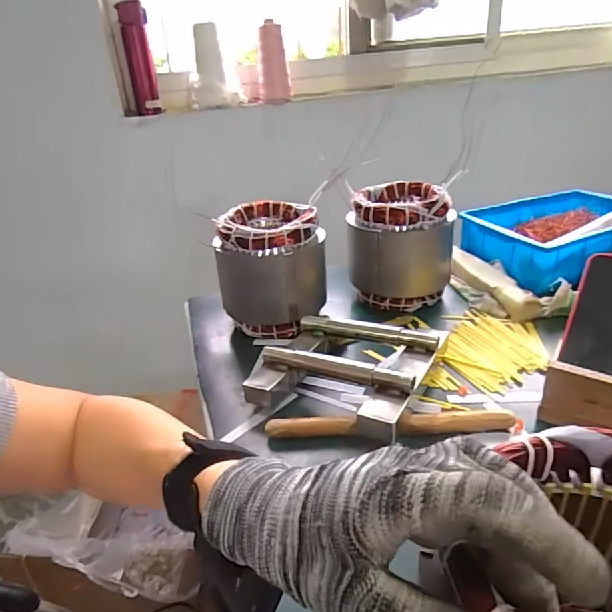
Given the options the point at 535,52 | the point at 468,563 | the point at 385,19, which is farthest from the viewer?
the point at 535,52

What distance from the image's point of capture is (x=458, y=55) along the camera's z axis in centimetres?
125.9

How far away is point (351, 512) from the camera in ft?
0.580

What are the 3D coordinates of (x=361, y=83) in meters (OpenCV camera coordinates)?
(0.138, -0.562, 1.194)

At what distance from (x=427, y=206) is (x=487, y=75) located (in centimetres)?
90.2

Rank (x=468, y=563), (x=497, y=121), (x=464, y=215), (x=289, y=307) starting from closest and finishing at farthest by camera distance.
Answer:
(x=468, y=563)
(x=289, y=307)
(x=464, y=215)
(x=497, y=121)

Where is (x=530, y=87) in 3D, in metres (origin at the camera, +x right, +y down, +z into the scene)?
(0.630, -0.614, 1.354)

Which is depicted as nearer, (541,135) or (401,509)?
(401,509)

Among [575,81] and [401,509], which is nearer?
[401,509]

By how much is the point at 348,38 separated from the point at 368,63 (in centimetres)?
7.7

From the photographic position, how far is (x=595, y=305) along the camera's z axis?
0.604 meters

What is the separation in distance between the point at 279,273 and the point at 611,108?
1.325 m

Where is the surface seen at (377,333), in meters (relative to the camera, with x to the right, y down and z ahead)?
(0.087, 0.034, 0.573)

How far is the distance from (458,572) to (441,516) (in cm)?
5.5

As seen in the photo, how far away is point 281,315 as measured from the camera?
0.677 metres

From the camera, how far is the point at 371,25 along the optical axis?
1101mm

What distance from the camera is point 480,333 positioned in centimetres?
64.5

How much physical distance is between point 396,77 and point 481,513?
1268 mm

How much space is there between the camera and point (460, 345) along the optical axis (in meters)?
0.622

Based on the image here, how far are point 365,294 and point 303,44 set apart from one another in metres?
0.972

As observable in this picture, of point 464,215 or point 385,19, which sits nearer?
point 464,215

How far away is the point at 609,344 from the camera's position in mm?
608

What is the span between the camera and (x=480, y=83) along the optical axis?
133.3 cm
